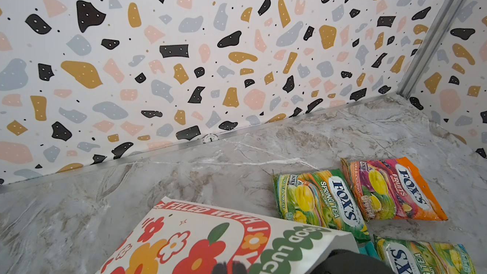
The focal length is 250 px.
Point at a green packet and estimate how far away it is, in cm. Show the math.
Position in the image: (314, 196)
Opposite edges: (279, 212), (357, 205)
Size in pixels = sqrt((357 - 279)^2 + (212 - 205)^2) = 78 px
Real size ≈ 14.3 cm
Distance = focal length * real size / size in pixels = 250 * 14.3 / 78 = 45.8 cm
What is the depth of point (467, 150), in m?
0.583
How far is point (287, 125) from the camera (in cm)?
62.2
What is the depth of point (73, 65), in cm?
40.7
